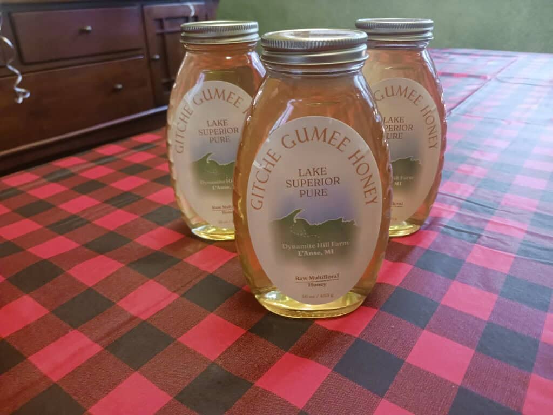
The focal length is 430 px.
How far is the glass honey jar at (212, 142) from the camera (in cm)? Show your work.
Edge pixels: (233, 21), (198, 237)
Physical size ≈ 15.3 cm
Size in pixels = √((233 − 198)² + (237 − 21)²) = 219 px
Depth = focal length × physical size ÷ size in pixels = 430 × 15.3 ÷ 219 = 30.0 cm
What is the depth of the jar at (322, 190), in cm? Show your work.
Edge pixels: (311, 28), (311, 318)
Physical size ≈ 15.2 cm
Size in pixels = 318 − 28 = 290 px
Depth = focal length × physical size ÷ size in pixels = 430 × 15.2 ÷ 290 = 22.5 cm
